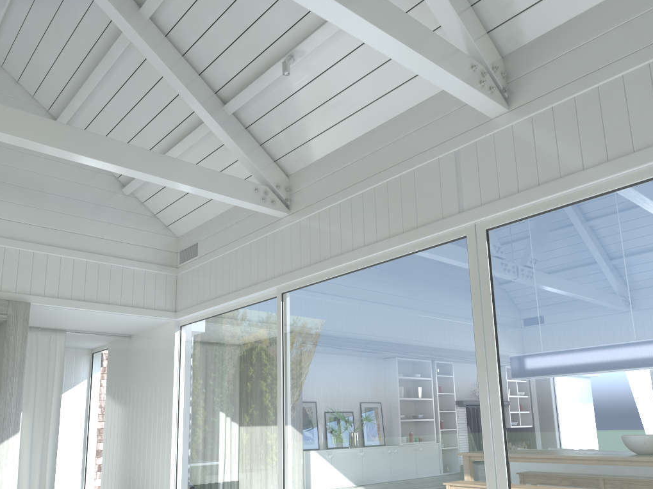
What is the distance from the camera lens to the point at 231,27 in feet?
15.3

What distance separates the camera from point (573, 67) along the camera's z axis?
11.4 feet

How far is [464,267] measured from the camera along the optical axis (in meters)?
3.82

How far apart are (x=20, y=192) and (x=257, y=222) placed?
2557 millimetres

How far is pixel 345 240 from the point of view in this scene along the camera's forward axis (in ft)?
15.6

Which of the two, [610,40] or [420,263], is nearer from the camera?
[610,40]

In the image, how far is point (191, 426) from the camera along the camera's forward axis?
625cm

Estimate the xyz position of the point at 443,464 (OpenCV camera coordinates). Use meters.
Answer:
(0.77, 1.45, 3.61)

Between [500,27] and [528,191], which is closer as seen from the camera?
[528,191]

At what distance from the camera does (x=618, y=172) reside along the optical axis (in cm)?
313

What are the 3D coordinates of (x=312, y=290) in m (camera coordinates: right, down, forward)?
(-0.13, 0.41, 4.99)

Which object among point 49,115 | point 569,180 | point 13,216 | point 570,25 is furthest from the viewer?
point 49,115

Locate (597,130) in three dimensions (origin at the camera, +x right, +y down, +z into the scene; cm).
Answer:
(153, -64, 329)

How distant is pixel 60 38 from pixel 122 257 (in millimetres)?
2333

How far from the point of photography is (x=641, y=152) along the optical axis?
121 inches

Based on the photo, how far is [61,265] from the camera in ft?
20.1

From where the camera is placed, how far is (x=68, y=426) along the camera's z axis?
27.9 feet

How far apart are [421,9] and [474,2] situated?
1.15ft

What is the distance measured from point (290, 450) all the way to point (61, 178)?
3975 millimetres

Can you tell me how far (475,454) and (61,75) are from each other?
5.36 metres

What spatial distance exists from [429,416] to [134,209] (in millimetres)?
4603

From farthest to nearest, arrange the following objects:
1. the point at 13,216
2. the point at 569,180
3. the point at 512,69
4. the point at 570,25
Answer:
the point at 13,216 > the point at 512,69 > the point at 570,25 > the point at 569,180

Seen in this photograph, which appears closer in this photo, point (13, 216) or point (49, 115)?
point (13, 216)
